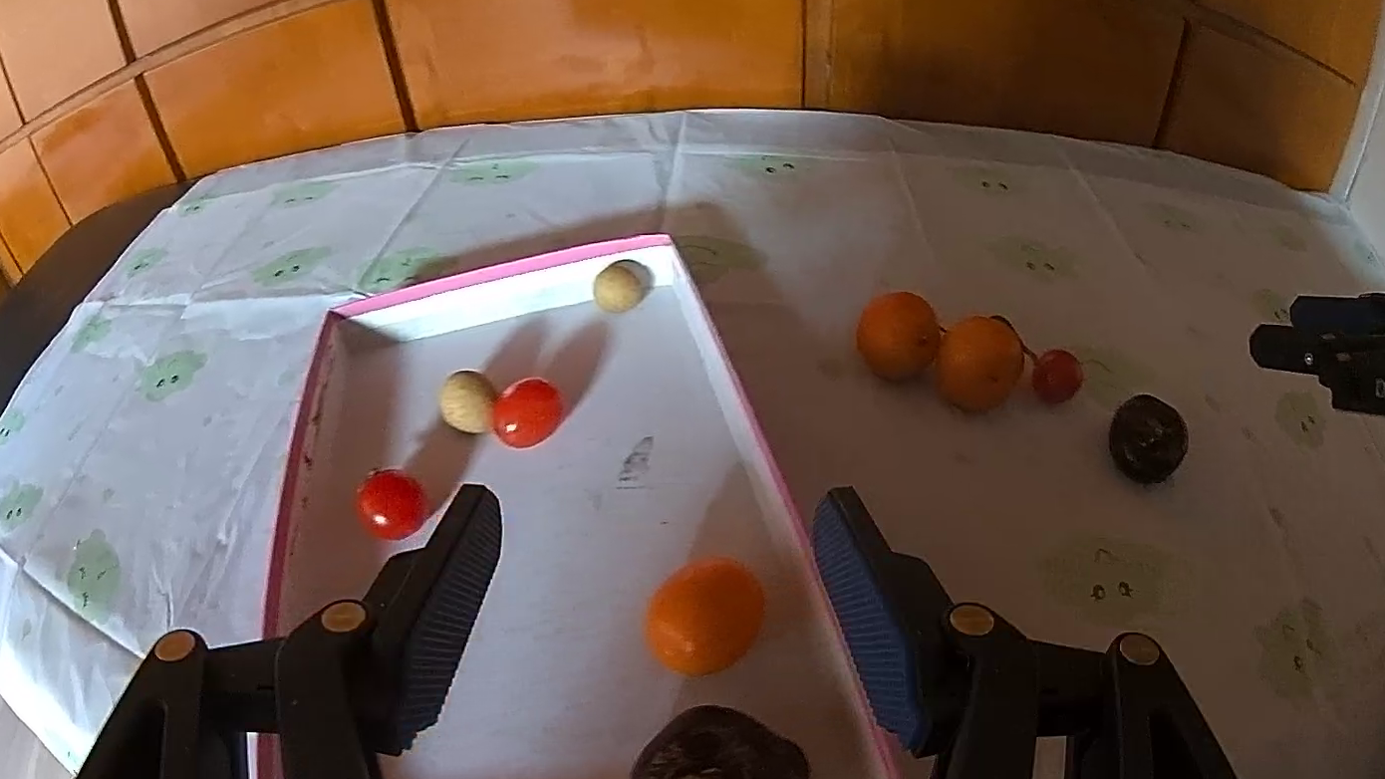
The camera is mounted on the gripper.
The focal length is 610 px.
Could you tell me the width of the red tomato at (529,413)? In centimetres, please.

The red tomato at (529,413): about 2.8 centimetres.

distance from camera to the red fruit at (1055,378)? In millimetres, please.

Depth: 244 millimetres.

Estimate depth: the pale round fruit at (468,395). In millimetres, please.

The depth is 246 millimetres.

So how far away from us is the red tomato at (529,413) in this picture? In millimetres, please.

Depth: 240 millimetres.

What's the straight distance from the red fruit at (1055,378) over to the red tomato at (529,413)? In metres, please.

Roughly 0.239 metres in a straight line.

